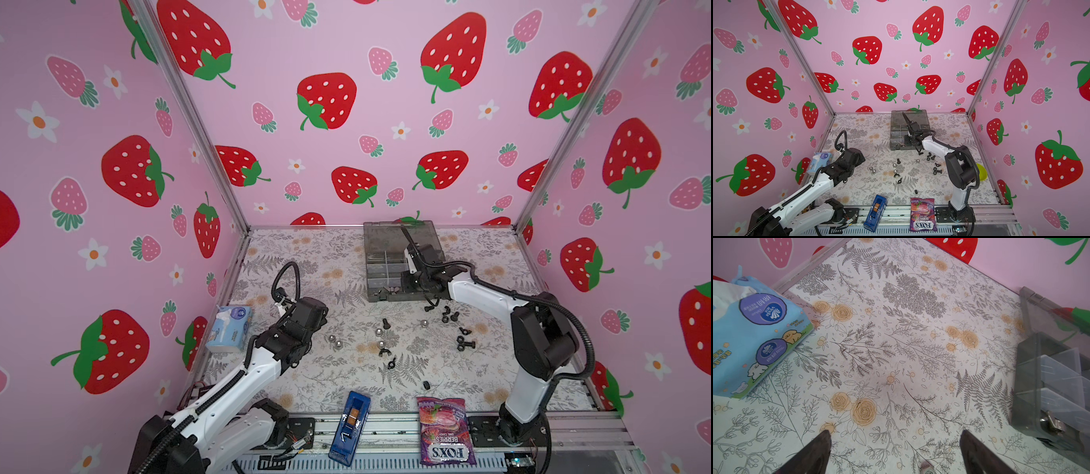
Prompt: How much should the hand move in the plane normal to the approach direction to point right at the tissue pack at (x=753, y=330)? No need to be exact.
Response: left 18 centimetres; up 5 centimetres

Prompt: How far past the fingertips, in the pointing direction, is the tissue pack at (x=753, y=330)? No need to be exact.
Response: about 10 centimetres

